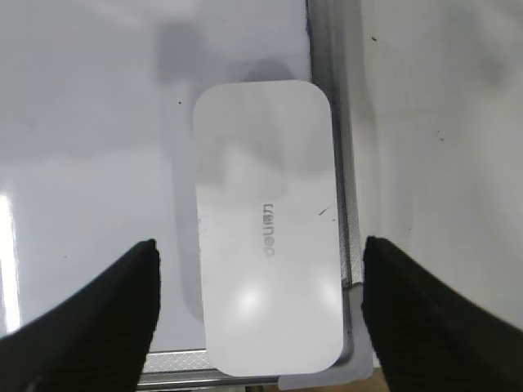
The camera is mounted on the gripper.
fingers to the eraser located at (x=266, y=225) forward along the gripper's axis: 5 cm.
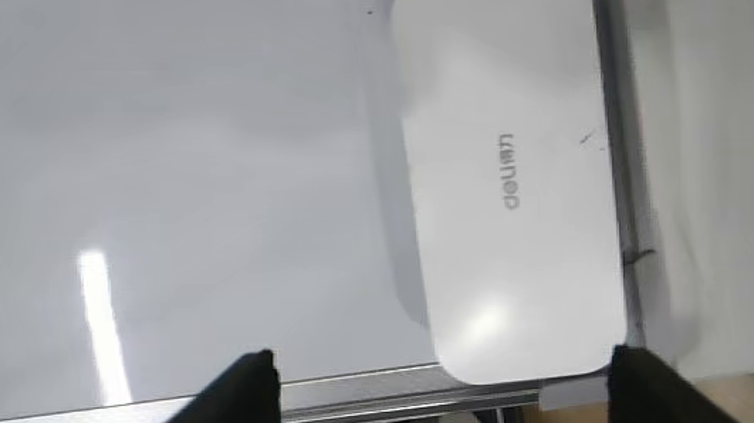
fingers to the eraser located at (x=507, y=190) forward along the gripper's axis: 10 cm.
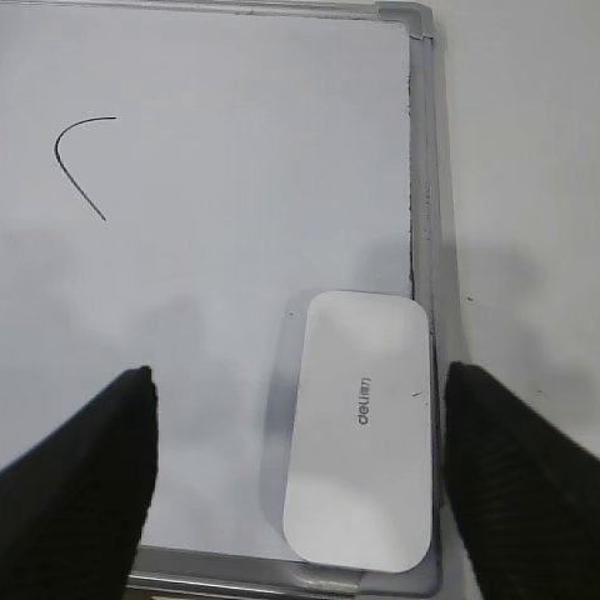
fingers to the eraser forward along the gripper's axis: 12 cm.
